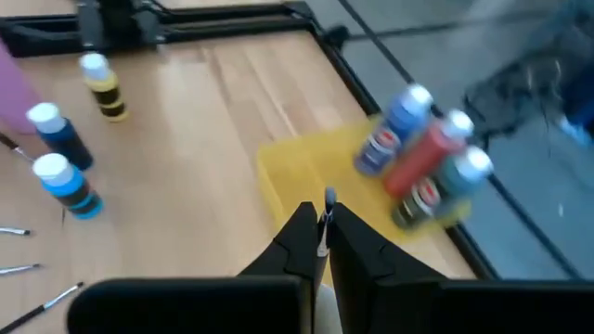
(1) From the camera's view, is it untrue that the black-labelled paint bottle at 65,182 is not to the left of the red bottle at 442,140?
Solution: yes
(2) If the red bottle at 442,140 were nudged slightly to the left from the camera's view, would the red bottle at 442,140 and the black-labelled paint bottle at 65,182 end up closer together or further apart?
Solution: closer together
